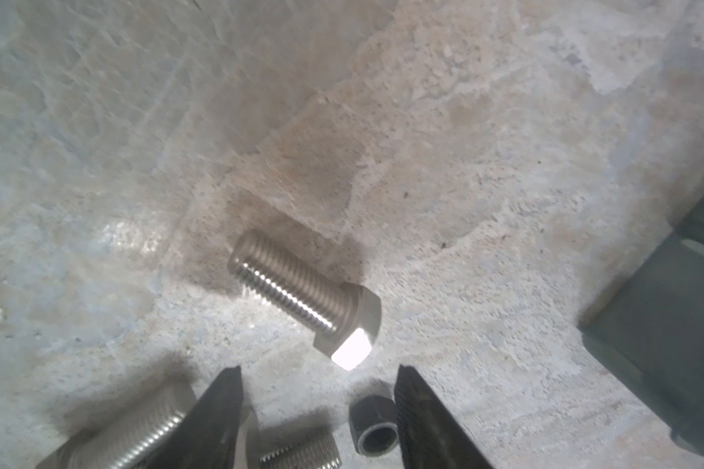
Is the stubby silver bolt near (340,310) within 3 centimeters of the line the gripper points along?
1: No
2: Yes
2
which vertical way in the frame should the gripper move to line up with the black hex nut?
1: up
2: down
2
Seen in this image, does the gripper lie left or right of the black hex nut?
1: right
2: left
2
